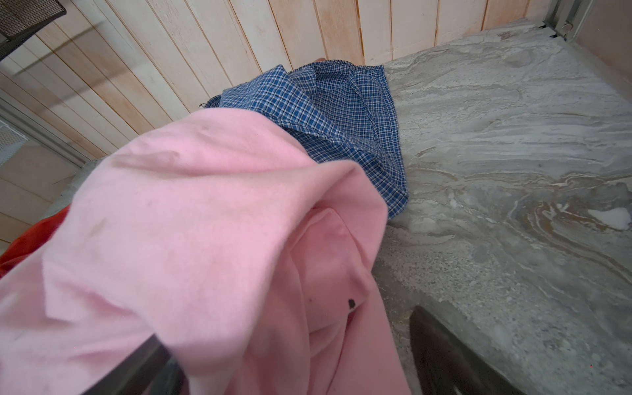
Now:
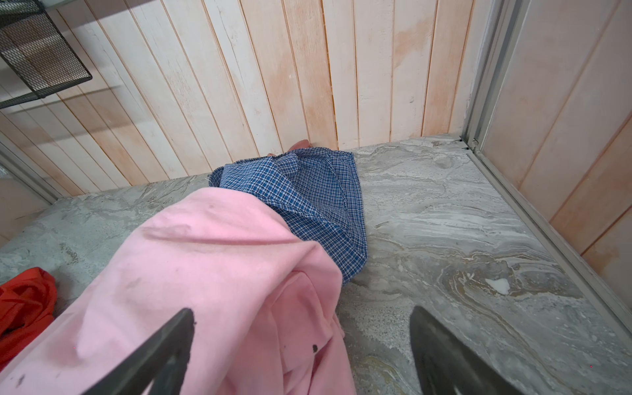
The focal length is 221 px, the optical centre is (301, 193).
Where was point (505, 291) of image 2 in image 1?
[622, 226]
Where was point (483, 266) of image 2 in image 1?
[584, 192]
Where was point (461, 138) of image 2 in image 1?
[545, 24]
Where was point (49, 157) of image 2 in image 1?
[64, 120]
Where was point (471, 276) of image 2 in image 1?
[564, 208]
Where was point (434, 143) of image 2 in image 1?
[502, 36]
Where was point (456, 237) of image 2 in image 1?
[538, 158]
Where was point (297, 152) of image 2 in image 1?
[313, 66]
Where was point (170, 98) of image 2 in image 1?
[158, 29]
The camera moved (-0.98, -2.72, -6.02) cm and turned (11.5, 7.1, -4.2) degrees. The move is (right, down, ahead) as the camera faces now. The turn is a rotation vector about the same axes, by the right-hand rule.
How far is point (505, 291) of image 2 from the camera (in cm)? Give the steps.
In image 1: (622, 226)
Lens distortion: small
With the camera's turn undone = (622, 226) rotated by (-11.5, -7.1, 4.2) degrees = (560, 285)
Parallax in x = 560 − 505 = 55 px
Pixels from centre = 560 − 301 = 259 px
Depth = (focal length × move right − pixels from centre × move ahead) / parallax = (221 × (-0.98) − 259 × (-6.02)) / 55 = (-216.58 − (-1559.18)) / 55 = 1342.6 / 55 = 24.4 cm
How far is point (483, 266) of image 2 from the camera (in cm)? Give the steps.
In image 1: (584, 192)
Lens distortion: small
With the camera's turn undone = (584, 192) rotated by (-11.5, -7.1, 4.2) degrees = (525, 252)
Parallax in x = 525 − 483 = 42 px
Pixels from centre = 525 − 301 = 224 px
Depth = (focal length × move right − pixels from centre × move ahead) / parallax = (221 × (-0.98) − 224 × (-6.02)) / 42 = (-216.58 − (-1348.48)) / 42 = 1131.9 / 42 = 27.0 cm
